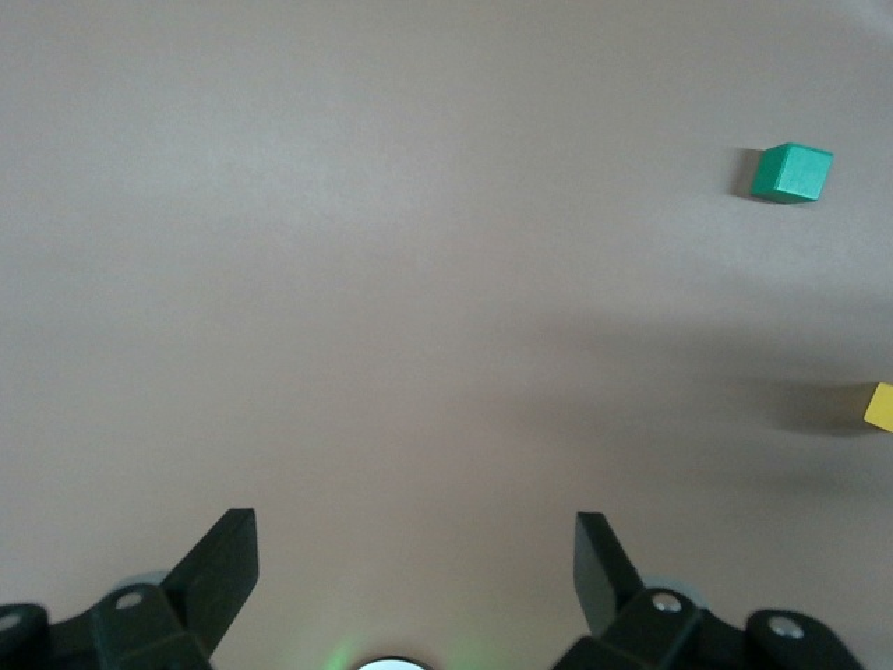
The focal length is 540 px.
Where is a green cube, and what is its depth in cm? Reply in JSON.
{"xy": [791, 170], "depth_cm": 55.3}
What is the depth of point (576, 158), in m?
0.601
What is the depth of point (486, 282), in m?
0.628
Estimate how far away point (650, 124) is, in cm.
59.3
